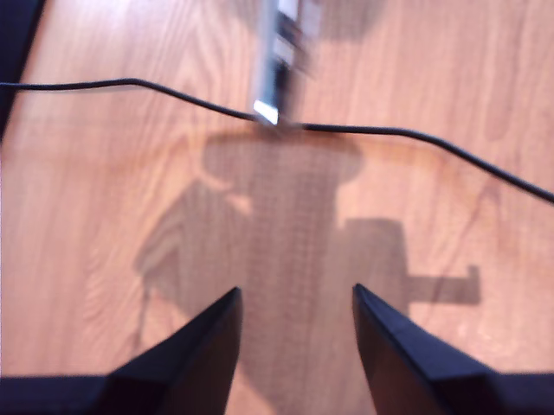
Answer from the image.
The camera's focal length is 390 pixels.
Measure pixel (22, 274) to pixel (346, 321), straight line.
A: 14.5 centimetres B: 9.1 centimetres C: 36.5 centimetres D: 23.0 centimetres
D
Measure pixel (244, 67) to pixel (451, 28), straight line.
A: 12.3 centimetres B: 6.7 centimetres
A
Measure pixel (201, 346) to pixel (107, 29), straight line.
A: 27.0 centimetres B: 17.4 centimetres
A
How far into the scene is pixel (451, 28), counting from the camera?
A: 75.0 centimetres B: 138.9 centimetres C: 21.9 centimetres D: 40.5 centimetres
C
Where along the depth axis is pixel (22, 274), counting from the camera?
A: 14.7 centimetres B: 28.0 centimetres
B
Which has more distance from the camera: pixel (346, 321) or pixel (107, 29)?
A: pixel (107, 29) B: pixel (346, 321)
A
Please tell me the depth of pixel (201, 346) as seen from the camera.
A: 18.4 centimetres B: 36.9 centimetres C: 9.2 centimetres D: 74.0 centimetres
C
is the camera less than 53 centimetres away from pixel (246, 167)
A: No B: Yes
B
